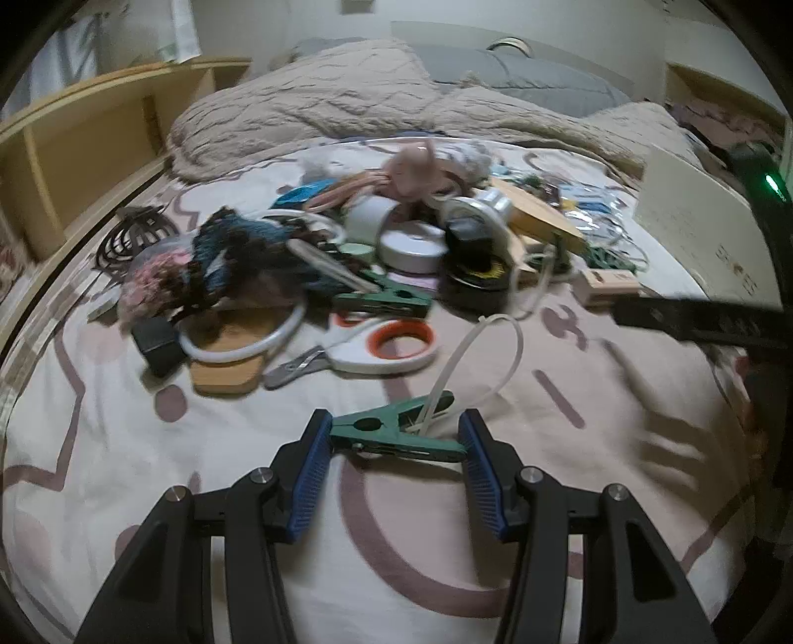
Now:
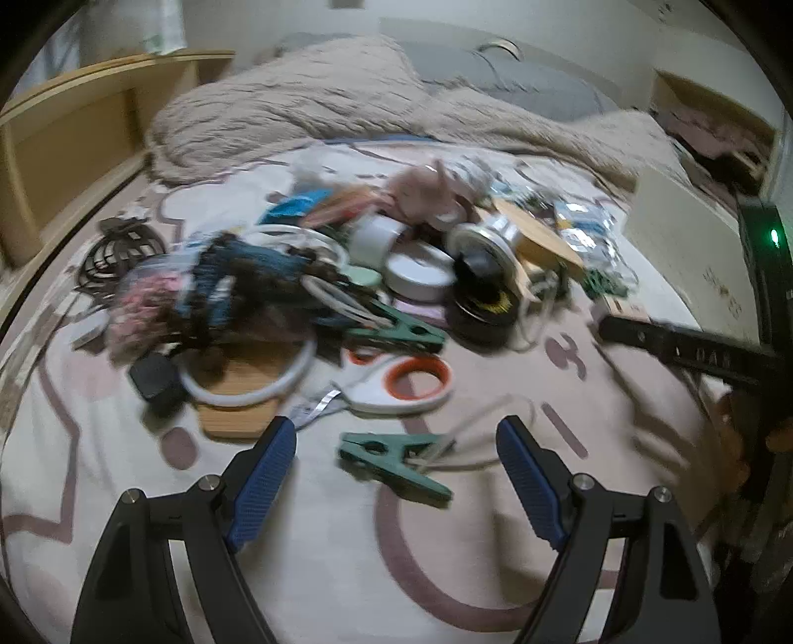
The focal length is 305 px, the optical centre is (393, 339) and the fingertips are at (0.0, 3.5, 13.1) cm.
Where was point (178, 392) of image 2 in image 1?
[176, 353]
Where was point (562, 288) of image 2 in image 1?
[560, 260]
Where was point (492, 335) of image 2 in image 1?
[484, 303]
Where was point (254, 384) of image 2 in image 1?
[243, 343]
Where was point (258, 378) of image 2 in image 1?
[248, 338]
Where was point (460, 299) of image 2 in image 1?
[450, 268]
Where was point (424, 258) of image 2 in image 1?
[418, 234]
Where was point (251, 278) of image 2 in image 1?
[242, 244]
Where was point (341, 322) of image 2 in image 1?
[328, 285]
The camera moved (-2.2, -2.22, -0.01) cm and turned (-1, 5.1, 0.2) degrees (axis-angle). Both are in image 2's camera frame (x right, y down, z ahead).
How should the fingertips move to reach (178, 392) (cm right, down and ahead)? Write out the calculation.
Same point in image 1: (176, 353)
Lens distortion: too large to triangulate
Estimated depth ≈ 12.6 cm
Right of the camera ≈ -11.0 cm
Down from the camera ≈ 2.7 cm
Offset = (right, down, depth) - fingertips = (-11.0, 2.7, 12.6) - (0.0, 3.5, 13.1) = (-11.0, -0.8, -0.5) cm
Between the fingers? no
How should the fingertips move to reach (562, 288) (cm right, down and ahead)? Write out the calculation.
Same point in image 1: (560, 260)
Lens distortion: noticeable, but triangulation still works here
Without the rotation = (560, 260) rotated by (1, -5.1, -0.2) degrees = (527, 257)
Shift in x = 527 - 562 = -35 px
Pixels from centre = 527 - 393 = 134 px
Depth = (focal length · move right - pixels from centre · move ahead) / shift = (305 · (-2.2) - 134 · (-0.01)) / (-35) = (-671 - (-1.34)) / (-35) = -669.66 / (-35) = 19.1 cm
Right of the camera ≈ 12.0 cm
Down from the camera ≈ -3.7 cm
Offset = (right, down, depth) - fingertips = (12.0, -3.7, 19.1) - (0.0, 3.5, 13.1) = (12.0, -7.2, 6.0) cm
Between the fingers? no
